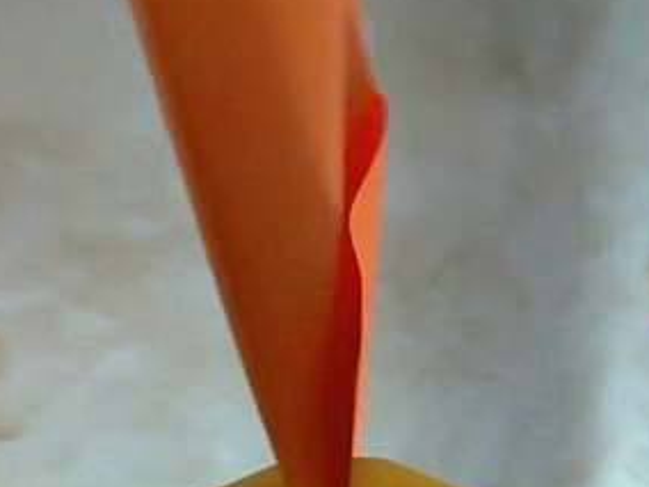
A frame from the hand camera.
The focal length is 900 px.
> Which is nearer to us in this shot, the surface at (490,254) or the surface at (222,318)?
The surface at (490,254) and the surface at (222,318) differ in depth, and the closer of them is the surface at (222,318).
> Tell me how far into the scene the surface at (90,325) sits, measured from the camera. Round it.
The z-distance from the camera to the surface at (90,325) is 8 inches.
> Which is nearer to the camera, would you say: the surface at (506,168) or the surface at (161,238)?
The surface at (506,168) and the surface at (161,238) differ in depth, and the closer of them is the surface at (161,238).
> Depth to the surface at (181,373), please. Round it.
The camera sees the surface at (181,373) at a depth of 9 inches.
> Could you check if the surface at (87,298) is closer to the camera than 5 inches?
no
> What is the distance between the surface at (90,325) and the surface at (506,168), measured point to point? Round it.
A straight line from the surface at (90,325) to the surface at (506,168) would be 7 inches long.
